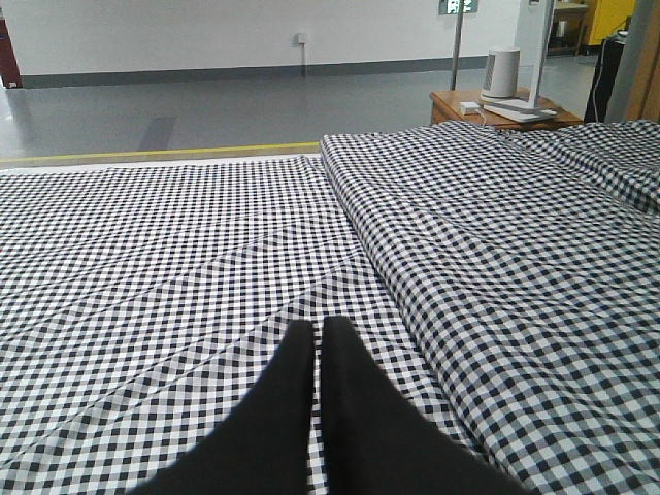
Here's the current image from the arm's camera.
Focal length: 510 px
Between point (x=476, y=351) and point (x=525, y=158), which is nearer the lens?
point (x=476, y=351)
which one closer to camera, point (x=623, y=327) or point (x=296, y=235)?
point (x=623, y=327)
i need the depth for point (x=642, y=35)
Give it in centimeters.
155.6 cm
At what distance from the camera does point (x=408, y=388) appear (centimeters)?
69.0 cm
